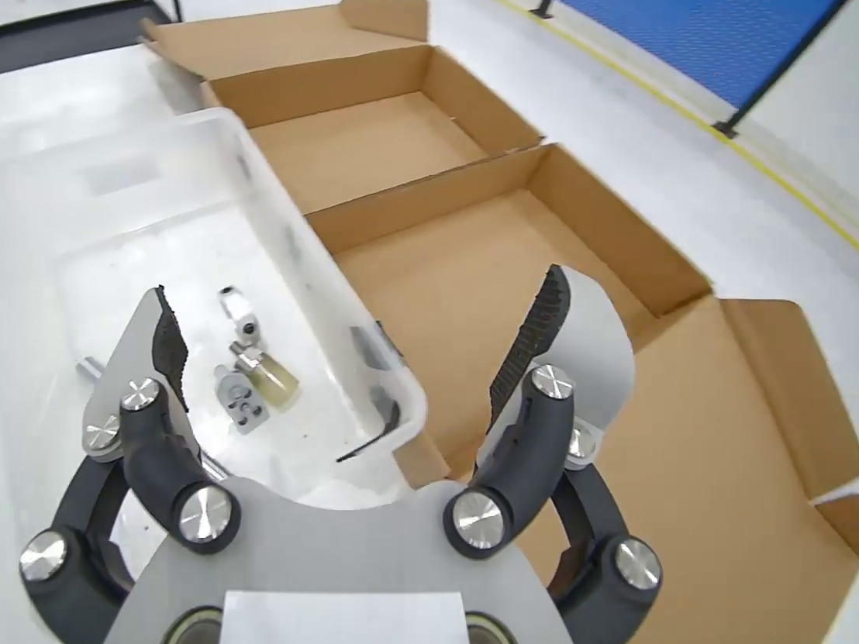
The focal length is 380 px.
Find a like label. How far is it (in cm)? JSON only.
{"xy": [339, 639], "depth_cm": 4.7}
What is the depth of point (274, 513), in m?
0.060
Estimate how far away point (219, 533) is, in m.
0.054
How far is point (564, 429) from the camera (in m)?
0.073
